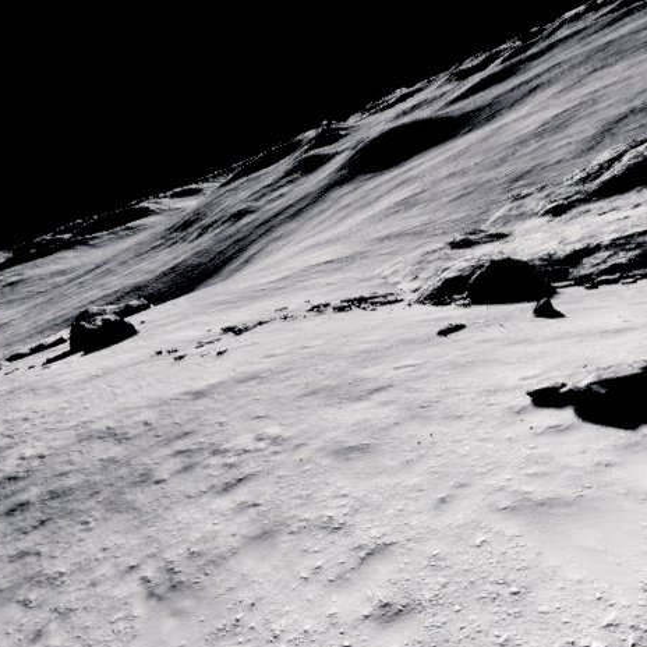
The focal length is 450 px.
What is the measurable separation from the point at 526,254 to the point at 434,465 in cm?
2322

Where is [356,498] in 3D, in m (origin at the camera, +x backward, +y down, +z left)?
(-7.72, 3.04, -0.54)

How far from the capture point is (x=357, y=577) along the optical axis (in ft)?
19.5

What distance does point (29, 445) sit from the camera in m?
16.4

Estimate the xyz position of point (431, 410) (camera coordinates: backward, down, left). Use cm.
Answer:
(-979, 190, -230)

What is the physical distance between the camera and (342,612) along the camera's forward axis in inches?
216

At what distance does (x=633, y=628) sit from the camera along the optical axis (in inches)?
159

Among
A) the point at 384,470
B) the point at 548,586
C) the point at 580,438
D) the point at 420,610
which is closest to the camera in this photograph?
the point at 548,586

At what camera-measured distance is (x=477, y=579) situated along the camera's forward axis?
16.9 ft

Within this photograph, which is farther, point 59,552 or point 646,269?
point 646,269

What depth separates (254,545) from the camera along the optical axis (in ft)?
24.4

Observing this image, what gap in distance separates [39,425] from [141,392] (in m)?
4.54

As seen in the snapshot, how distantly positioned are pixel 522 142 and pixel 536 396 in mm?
82005

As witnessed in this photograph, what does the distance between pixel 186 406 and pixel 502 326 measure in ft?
35.3

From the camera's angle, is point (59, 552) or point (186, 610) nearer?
point (186, 610)

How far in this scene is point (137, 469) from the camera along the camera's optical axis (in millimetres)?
11766

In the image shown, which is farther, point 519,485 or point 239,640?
point 519,485

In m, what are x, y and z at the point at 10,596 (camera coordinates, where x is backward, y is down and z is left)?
(-8.47, 5.53, 6.35)

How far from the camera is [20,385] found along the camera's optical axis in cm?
2786

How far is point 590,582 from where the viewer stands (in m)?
4.63

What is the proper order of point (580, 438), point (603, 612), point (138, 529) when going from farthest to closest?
point (138, 529)
point (580, 438)
point (603, 612)

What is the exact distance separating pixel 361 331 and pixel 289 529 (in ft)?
41.5

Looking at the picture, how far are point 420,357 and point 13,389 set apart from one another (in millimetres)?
26867
